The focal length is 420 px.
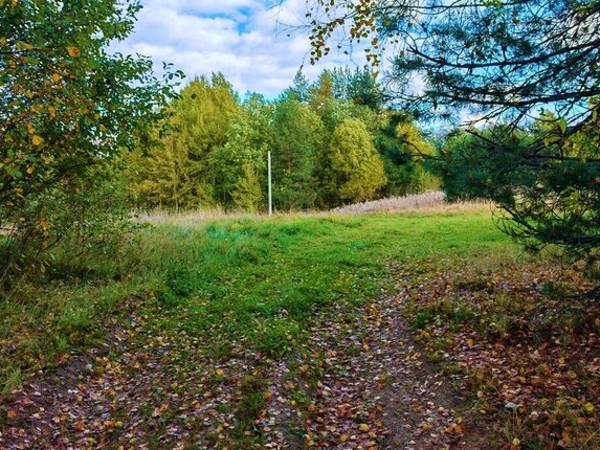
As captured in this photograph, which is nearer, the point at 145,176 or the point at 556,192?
the point at 556,192

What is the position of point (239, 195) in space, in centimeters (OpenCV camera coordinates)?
(-444, -218, 3064)

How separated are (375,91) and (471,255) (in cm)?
539

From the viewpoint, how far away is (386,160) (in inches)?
205

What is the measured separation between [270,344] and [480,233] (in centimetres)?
868

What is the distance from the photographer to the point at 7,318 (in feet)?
17.1

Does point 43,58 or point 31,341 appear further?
point 31,341

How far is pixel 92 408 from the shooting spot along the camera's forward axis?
4.20m

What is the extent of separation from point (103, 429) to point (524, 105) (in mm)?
5132

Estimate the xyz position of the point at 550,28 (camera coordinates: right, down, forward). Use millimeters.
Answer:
(2611, -2049, 4399)

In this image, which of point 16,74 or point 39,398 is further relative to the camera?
point 39,398

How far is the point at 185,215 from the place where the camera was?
16.0 meters

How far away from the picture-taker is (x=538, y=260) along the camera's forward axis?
7664mm

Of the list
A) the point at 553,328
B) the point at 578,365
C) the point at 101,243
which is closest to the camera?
the point at 578,365

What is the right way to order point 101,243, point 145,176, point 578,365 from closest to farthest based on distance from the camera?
point 578,365, point 101,243, point 145,176

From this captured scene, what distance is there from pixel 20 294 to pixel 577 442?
21.5 ft

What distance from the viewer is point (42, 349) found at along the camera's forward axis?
4.78 meters

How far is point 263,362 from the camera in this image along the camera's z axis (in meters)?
4.85

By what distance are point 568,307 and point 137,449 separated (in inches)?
162

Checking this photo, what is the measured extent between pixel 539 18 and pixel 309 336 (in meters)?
4.56

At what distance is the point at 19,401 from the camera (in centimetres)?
391

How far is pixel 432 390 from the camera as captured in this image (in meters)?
4.18

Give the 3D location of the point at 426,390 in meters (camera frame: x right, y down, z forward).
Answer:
(1.27, 1.66, 4.22)
